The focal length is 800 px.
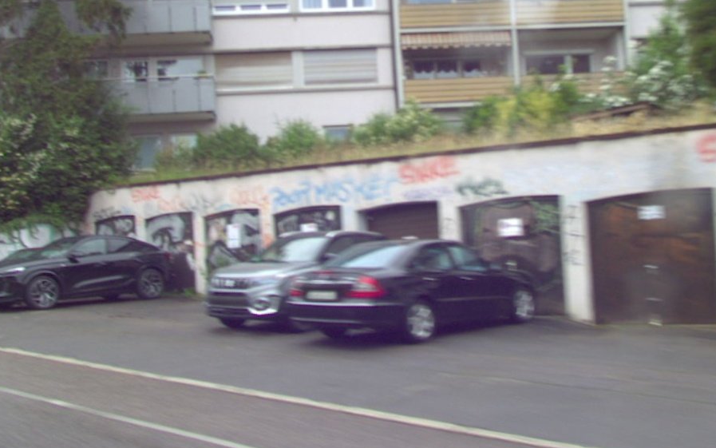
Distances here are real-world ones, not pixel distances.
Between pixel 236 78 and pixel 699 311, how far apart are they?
20.8m

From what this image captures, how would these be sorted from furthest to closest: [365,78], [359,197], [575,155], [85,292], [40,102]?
1. [365,78]
2. [40,102]
3. [85,292]
4. [359,197]
5. [575,155]

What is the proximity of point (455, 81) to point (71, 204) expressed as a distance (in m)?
15.9

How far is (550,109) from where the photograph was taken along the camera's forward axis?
20979 millimetres

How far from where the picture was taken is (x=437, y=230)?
1613cm

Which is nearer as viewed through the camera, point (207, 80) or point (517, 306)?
point (517, 306)

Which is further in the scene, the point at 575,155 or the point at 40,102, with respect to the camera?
the point at 40,102

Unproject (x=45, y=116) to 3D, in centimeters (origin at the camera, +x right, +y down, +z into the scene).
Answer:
(-907, -304, 2292)

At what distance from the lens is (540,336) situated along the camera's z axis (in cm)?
1261

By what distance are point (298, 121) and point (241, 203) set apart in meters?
10.9

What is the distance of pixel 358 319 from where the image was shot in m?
10.5

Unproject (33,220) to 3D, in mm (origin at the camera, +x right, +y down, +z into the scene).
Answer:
(-9377, -78, 22832)

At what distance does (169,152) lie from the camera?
2914 cm

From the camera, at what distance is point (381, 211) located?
1657cm

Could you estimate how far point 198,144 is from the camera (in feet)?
96.5

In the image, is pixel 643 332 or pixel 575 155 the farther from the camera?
pixel 575 155

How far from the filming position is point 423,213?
16.3 m

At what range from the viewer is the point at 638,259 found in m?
13.2

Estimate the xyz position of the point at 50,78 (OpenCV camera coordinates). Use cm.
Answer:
(-893, -409, 2299)

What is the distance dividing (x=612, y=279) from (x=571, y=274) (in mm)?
696

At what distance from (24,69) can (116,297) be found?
8.55m

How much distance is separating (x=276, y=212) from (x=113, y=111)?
8408 millimetres

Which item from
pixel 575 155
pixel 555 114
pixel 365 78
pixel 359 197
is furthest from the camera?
pixel 365 78
